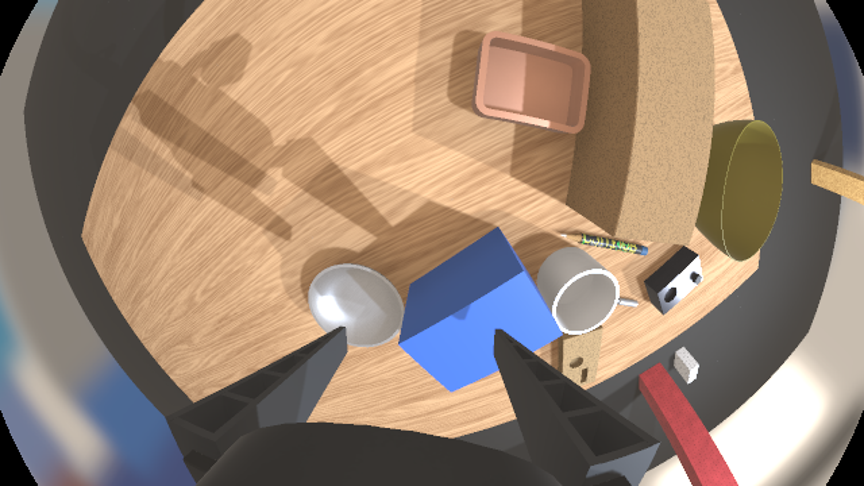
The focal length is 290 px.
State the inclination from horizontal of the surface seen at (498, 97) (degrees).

0

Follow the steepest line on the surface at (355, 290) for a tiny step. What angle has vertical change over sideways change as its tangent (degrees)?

0

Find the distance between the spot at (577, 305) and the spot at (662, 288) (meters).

0.11

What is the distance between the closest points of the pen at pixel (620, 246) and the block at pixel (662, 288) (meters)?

0.04

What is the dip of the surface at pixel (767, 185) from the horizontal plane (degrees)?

83

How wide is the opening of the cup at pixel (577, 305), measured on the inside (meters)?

0.06

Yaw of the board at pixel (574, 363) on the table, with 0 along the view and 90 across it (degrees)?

19

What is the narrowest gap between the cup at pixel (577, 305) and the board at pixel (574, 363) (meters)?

0.04

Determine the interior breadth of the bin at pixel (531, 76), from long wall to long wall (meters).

0.06

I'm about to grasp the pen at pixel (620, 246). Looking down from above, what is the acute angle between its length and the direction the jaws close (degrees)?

9

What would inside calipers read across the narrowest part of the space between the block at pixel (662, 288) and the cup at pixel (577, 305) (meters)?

0.08

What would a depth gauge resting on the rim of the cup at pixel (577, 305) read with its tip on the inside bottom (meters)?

0.05

